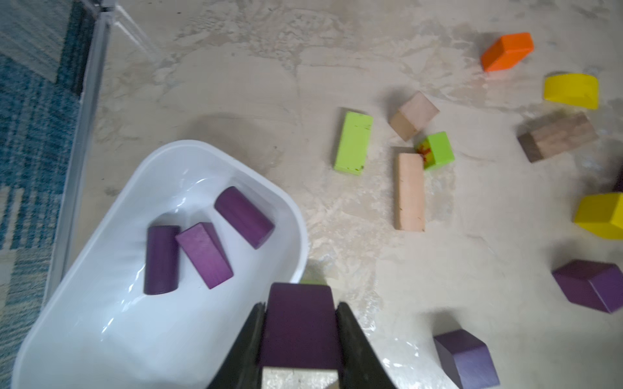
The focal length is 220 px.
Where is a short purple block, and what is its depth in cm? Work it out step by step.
Location: (468, 366)
Edges: (442, 368), (489, 353)
Size in the image = √((489 − 442)² + (368 − 353)²) = 49 px
Real size ≈ 4.1 cm
Distance = focal length × real size / size in the image = 220 × 4.1 / 49 = 18.4 cm
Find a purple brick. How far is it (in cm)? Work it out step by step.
Location: (200, 242)
Edges: (191, 226), (223, 281)
Size in the image = √((223 − 191)² + (281 − 226)²) = 64 px
Real size ≈ 6.1 cm
Distance = focal length × real size / size in the image = 220 × 6.1 / 64 = 21.0 cm
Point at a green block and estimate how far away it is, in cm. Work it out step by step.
Location: (358, 122)
Edges: (347, 172), (360, 113)
Size in the image = √((360 − 347)² + (172 − 113)²) = 60 px
Real size ≈ 6.2 cm
Distance = focal length × real size / size in the image = 220 × 6.2 / 60 = 22.7 cm
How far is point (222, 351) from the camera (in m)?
0.217
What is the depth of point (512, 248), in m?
0.219
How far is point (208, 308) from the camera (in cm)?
22.5
